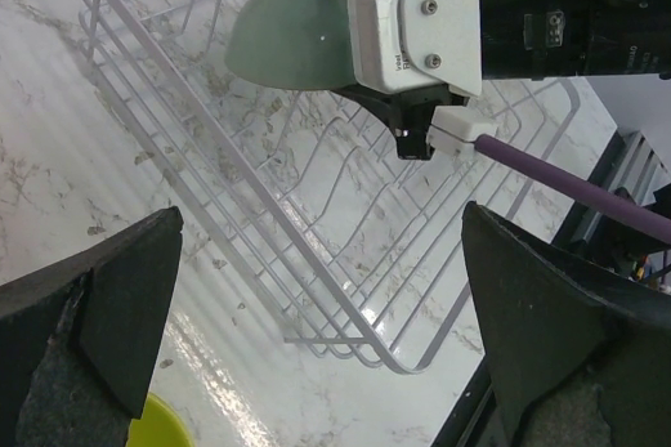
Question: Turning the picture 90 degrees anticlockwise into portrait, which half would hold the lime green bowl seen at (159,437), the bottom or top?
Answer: Bottom.

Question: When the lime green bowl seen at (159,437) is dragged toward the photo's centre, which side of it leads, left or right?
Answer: Right.

